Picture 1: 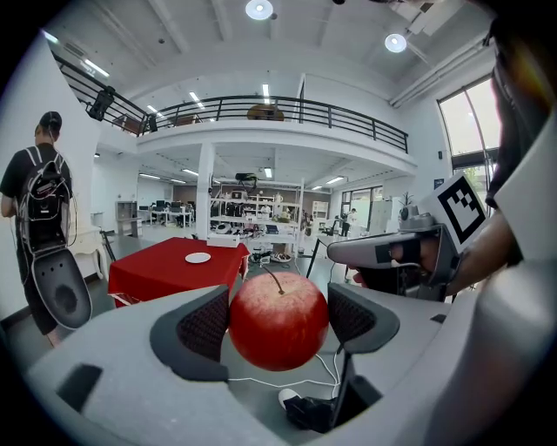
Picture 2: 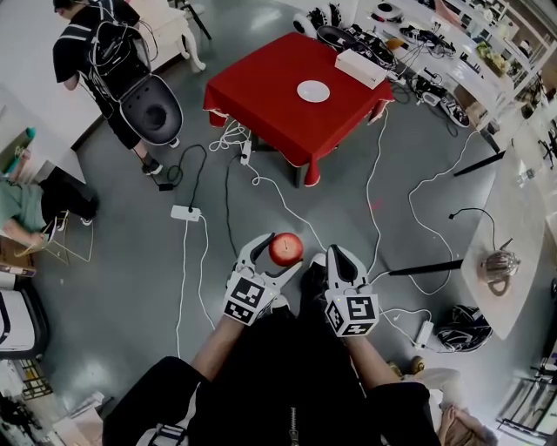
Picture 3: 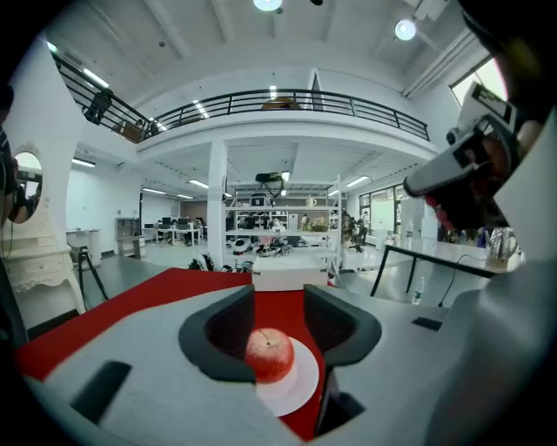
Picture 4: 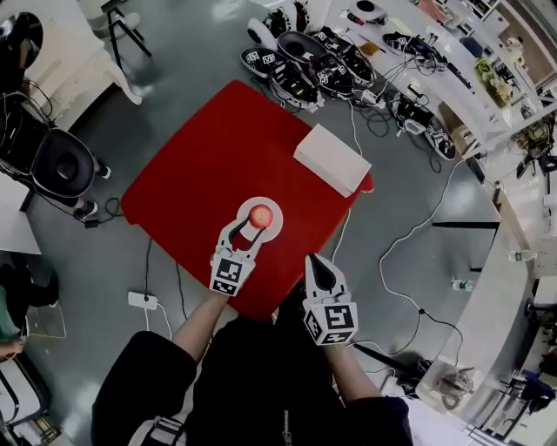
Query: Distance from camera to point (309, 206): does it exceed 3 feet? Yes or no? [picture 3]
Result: Yes.
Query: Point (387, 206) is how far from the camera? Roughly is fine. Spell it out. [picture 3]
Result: Fifteen feet.
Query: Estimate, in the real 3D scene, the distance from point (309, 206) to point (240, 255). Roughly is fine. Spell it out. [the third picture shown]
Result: Five feet.
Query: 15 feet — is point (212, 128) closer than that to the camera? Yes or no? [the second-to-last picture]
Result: Yes.
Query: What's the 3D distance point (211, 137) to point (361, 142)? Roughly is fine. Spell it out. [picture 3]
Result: Nine feet.
